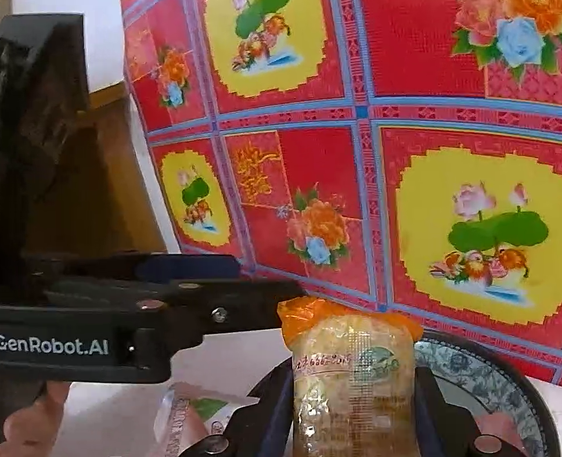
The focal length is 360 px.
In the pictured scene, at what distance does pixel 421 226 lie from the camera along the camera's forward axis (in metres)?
0.208

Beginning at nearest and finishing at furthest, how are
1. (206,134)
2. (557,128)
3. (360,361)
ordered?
1. (360,361)
2. (557,128)
3. (206,134)

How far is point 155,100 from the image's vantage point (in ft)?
1.166

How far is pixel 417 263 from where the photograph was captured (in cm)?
22.1

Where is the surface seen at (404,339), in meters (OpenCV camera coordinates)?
(0.040, 0.036, 0.108)

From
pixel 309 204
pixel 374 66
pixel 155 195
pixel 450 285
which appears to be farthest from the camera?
pixel 155 195

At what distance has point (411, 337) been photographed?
11.1 centimetres

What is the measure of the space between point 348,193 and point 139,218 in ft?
1.089

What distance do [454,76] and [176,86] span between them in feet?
0.841

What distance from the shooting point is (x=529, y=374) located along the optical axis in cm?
18.4

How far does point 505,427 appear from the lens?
3.70 inches

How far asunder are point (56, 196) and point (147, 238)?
1.035 feet

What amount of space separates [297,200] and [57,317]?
8.39 inches

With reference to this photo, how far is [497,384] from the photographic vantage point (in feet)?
0.535

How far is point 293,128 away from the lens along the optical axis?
24.5 centimetres

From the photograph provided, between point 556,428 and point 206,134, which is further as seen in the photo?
point 206,134

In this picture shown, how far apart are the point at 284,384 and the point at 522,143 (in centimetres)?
15.5

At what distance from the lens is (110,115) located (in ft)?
1.318

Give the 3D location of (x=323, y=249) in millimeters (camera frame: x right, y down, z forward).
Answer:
(33, 16, 279)

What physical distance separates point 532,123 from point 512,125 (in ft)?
0.034

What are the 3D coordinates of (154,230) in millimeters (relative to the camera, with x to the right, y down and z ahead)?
(-179, -2, 483)

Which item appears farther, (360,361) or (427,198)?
(427,198)

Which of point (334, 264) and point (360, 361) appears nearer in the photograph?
point (360, 361)
